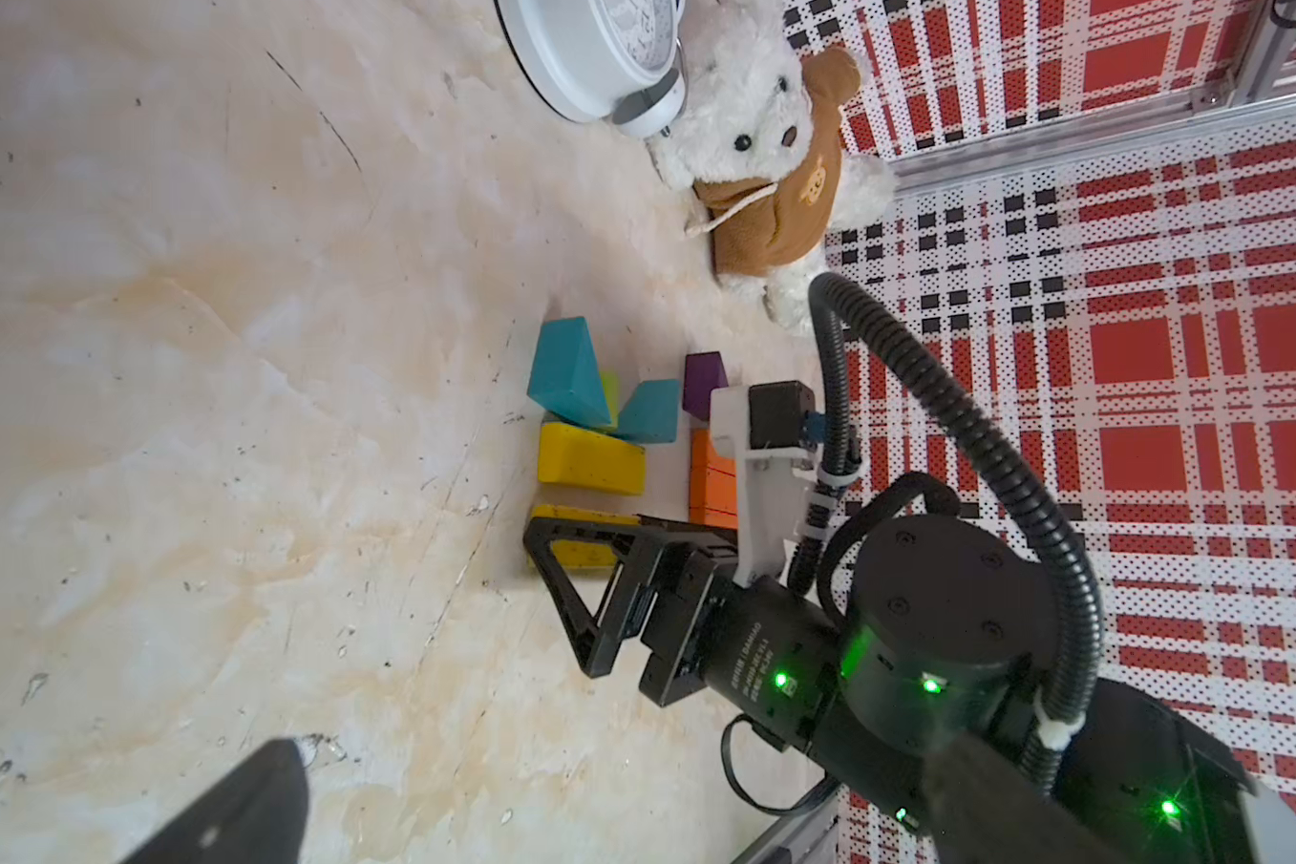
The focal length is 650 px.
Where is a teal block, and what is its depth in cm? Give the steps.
Location: (564, 371)
Endpoints: (528, 388), (598, 368)
Size in the image = √((598 − 528)² + (388 − 368)²) = 73 px
Actual size ≈ 3.8 cm
Distance from the camera = focal length × actual size ÷ size in the image = 650 × 3.8 ÷ 73 = 33.8 cm
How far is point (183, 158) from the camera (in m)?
0.20
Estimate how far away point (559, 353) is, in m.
0.34
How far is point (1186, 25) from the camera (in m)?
0.64
